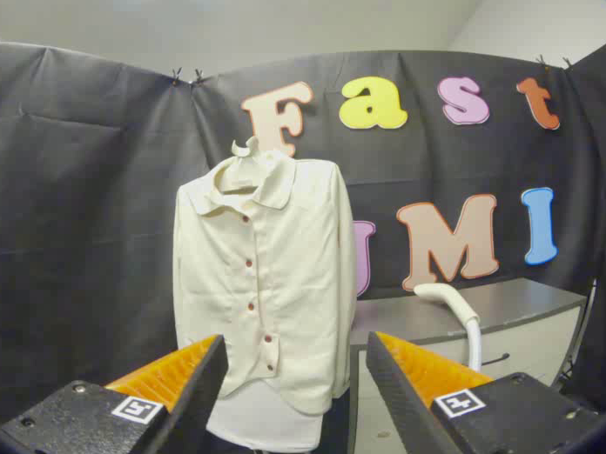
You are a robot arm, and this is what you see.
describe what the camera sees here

A cream button-up shirt hangs in front of a black backdrop with colorful letters, next to a grey-topped white cabinet with a white steamer-like wand, and the gripper's orange and black fingers are in the foreground.

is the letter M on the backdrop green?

No, the M is a peachy tan with an orange edge.

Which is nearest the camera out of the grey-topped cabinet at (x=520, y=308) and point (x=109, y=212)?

The grey-topped cabinet at (x=520, y=308).

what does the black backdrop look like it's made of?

Fabric or thin plastic sheeting

